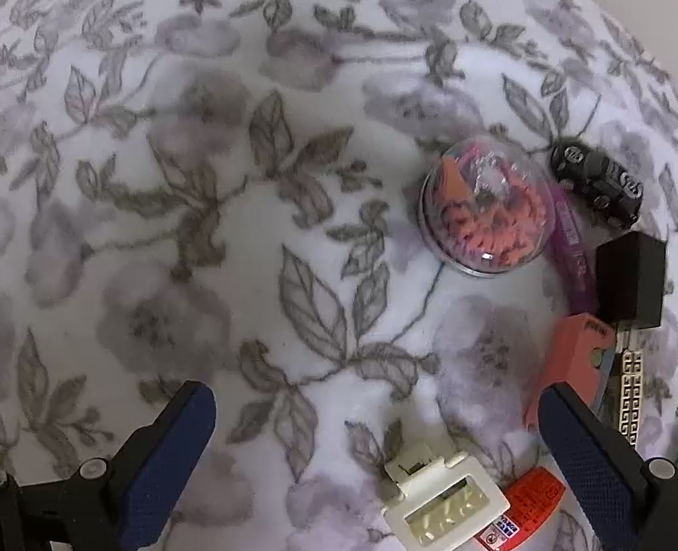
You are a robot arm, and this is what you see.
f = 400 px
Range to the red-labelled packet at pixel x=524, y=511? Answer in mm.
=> 158 mm.
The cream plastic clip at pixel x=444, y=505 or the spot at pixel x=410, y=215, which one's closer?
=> The cream plastic clip at pixel x=444, y=505.
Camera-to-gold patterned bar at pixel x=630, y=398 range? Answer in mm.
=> 177 mm.
